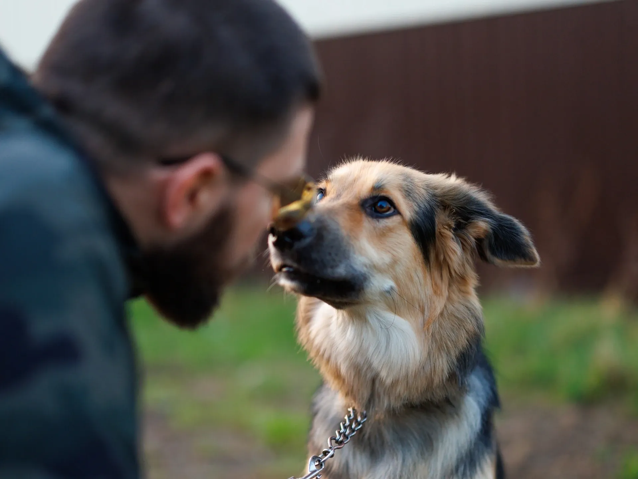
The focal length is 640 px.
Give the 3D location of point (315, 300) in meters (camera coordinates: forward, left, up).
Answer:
(2.77, 0.02, -0.27)

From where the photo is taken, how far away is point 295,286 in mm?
2281

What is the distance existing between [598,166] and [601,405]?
11.1ft

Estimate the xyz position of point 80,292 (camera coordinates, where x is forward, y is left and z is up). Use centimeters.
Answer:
(105, 39, -9)

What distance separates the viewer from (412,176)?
2.71 meters

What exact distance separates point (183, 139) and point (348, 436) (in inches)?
57.8

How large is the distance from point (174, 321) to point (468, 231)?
4.78 feet

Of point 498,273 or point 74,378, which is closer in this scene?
point 74,378

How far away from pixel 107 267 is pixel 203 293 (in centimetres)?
43

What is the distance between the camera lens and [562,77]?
721 cm

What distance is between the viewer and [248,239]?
151 centimetres

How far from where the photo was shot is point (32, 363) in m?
0.99

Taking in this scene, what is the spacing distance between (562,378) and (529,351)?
507 millimetres

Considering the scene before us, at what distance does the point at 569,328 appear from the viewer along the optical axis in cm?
538

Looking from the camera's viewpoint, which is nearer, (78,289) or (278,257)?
(78,289)

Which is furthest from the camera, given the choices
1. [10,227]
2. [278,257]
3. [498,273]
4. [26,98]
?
[498,273]

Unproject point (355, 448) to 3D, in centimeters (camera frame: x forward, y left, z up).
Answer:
(246, -14, -81)

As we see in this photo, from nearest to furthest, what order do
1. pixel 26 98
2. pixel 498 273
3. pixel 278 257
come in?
pixel 26 98 → pixel 278 257 → pixel 498 273

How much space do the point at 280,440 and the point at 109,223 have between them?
12.0 ft

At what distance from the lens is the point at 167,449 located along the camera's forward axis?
15.0 feet

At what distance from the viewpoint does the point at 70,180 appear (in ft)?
3.62

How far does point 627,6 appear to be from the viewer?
6828mm

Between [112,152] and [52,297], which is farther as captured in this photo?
[112,152]
